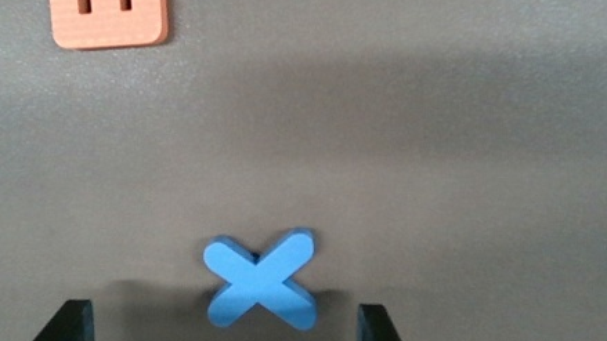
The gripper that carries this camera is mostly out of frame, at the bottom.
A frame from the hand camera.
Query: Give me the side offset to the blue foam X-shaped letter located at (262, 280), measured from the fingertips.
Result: Around 1.1 cm to the right.
